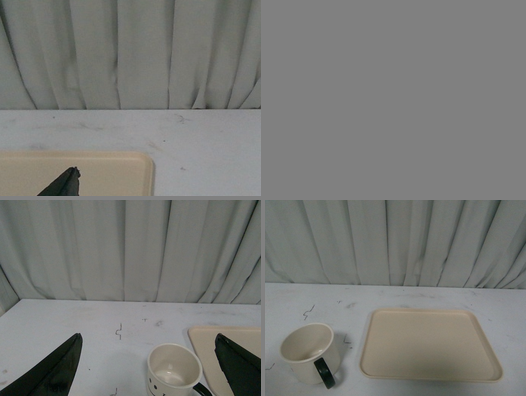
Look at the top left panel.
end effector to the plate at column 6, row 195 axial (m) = 0.221
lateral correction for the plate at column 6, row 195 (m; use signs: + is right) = -0.233
